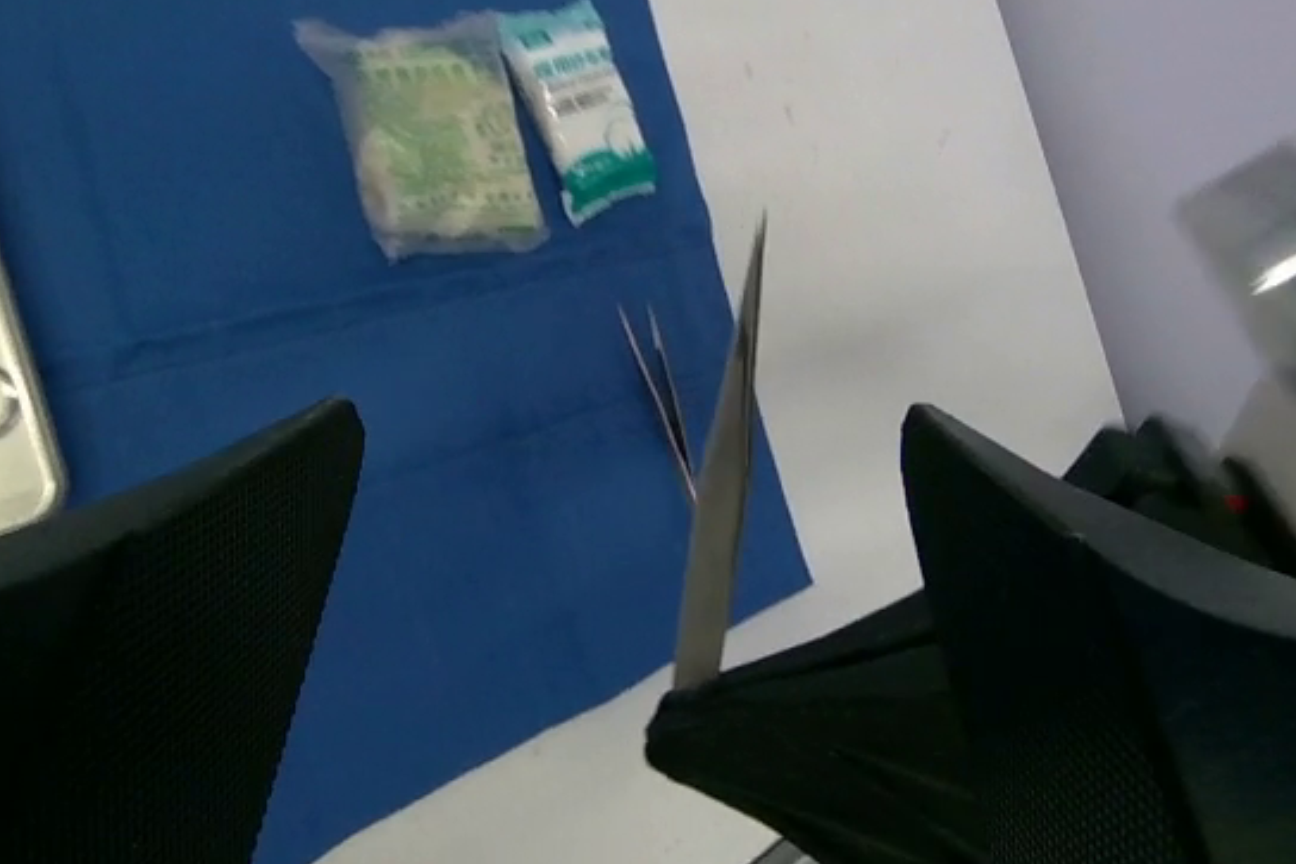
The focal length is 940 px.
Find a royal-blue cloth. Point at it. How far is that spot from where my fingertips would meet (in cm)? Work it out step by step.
Where the fingertips would meet: pixel (626, 421), depth ~ 14.9 cm
Royal-blue cloth: pixel (203, 282), depth ~ 36.3 cm
Forward = object depth - fingertip depth = 36.3 - 14.9 = 21.4 cm
Right of the fingertips ~ -17.4 cm
Down from the fingertips ~ -2.9 cm
Straight-line distance = sqrt(forward**2 + right**2 + down**2) = sqrt(21.4**2 + (-17.4)**2 + (-2.9)**2) = 27.7 cm
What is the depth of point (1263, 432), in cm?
16.4
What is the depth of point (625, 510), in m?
0.455
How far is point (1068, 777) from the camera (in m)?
0.088
